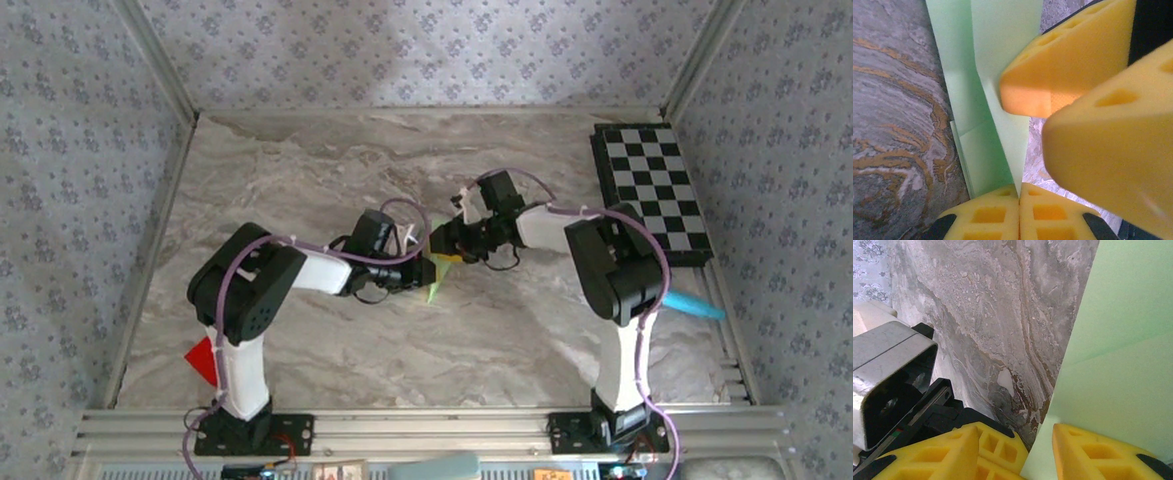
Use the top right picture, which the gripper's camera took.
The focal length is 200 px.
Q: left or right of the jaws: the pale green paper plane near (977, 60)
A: left
